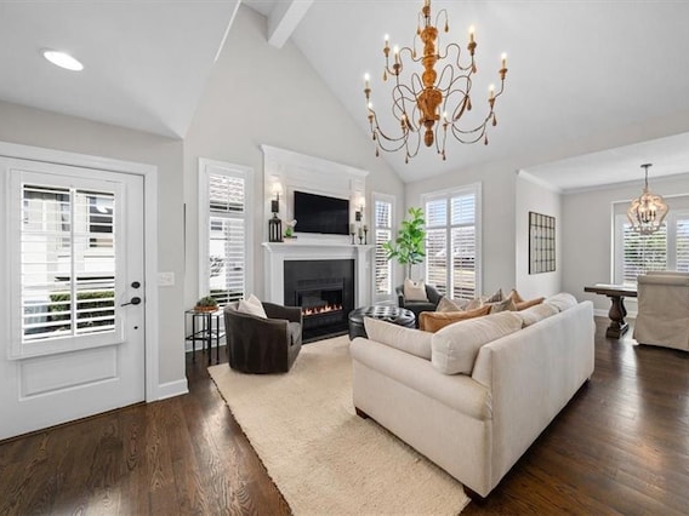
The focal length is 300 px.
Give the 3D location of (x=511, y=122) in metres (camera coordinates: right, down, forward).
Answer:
(2.64, -2.13, 4.63)

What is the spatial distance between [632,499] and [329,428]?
183 centimetres

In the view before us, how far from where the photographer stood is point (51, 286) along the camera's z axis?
2387 millimetres

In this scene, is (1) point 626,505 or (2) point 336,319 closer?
(1) point 626,505

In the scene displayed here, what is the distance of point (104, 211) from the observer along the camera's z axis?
2585mm

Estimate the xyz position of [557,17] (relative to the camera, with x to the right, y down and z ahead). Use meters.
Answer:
(2.34, -2.64, 3.21)

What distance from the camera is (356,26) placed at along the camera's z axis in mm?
4512

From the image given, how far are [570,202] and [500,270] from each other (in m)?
3.09

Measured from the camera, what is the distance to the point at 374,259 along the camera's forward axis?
629 centimetres

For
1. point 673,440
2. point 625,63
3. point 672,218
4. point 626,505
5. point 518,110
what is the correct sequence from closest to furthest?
point 626,505
point 673,440
point 625,63
point 518,110
point 672,218

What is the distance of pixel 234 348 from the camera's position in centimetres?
342

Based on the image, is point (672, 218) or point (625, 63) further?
point (672, 218)

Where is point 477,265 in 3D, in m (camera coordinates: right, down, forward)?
(2.55, 0.15, 5.65)

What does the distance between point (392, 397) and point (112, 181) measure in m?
2.86

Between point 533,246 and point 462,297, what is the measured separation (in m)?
1.63

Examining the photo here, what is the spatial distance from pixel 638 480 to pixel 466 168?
5.21 m

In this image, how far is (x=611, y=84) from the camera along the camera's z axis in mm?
3540

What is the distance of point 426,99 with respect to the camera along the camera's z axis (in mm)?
2481

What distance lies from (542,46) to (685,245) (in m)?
5.05

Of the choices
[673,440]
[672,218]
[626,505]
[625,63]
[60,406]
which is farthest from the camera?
[672,218]

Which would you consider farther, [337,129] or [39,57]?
[337,129]

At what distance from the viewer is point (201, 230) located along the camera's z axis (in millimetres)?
4351

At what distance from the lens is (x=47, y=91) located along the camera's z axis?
2.10 meters
